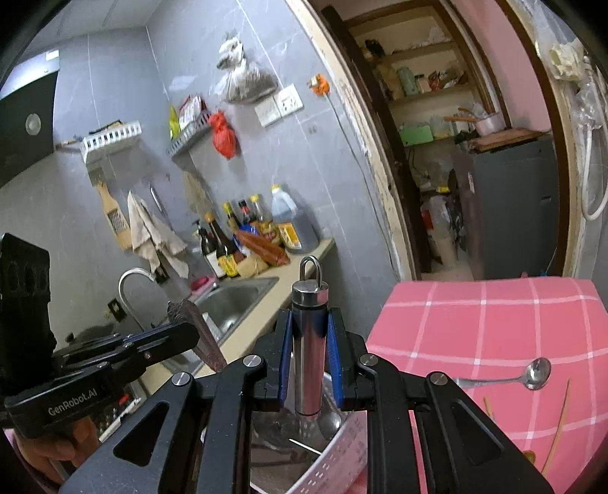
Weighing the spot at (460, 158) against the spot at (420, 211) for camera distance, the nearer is the spot at (460, 158).
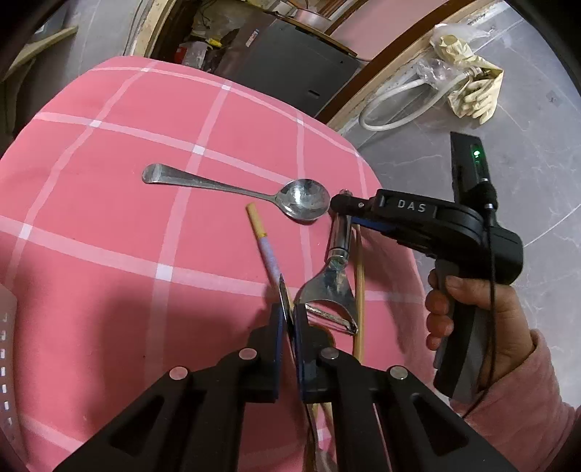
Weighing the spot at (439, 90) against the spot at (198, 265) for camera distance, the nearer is the spot at (198, 265).
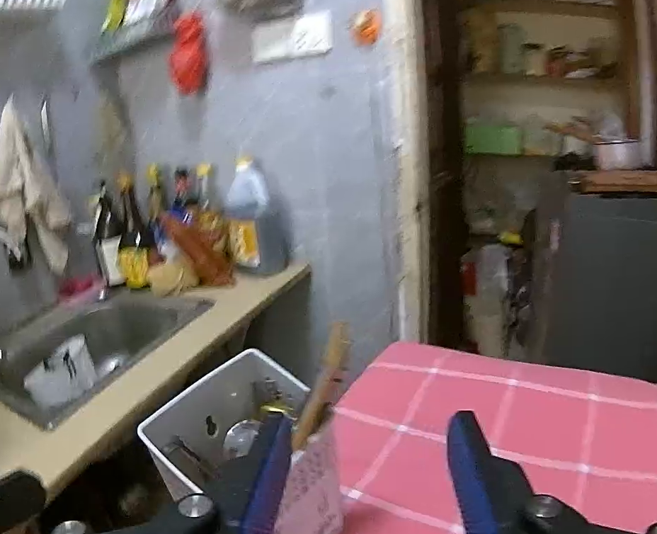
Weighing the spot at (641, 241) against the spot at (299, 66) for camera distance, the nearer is the spot at (299, 66).
